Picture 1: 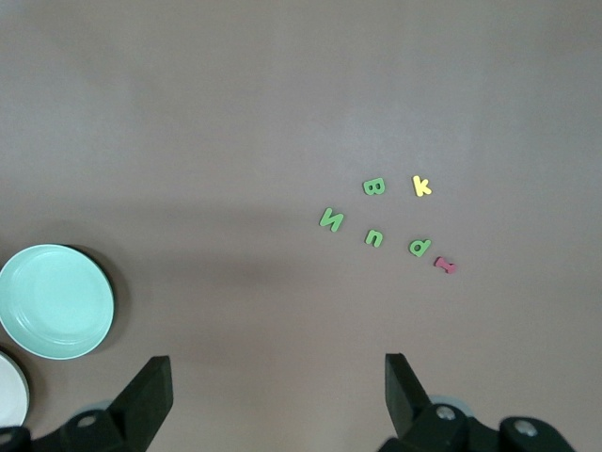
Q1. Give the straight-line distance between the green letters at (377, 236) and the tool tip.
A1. Approximately 17.6 inches

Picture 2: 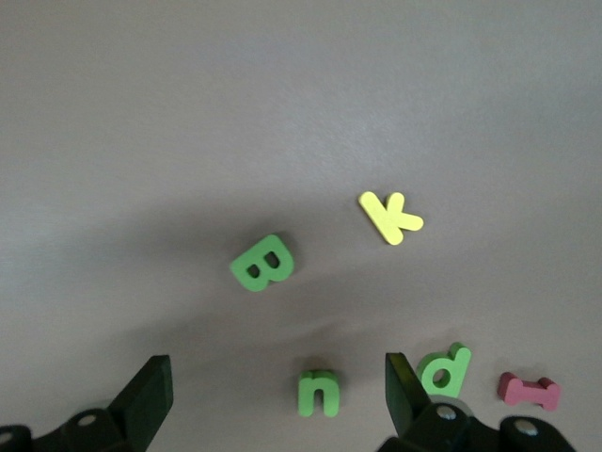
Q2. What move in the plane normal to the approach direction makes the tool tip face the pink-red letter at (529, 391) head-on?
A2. Right by 5.6 inches, then down by 1.6 inches

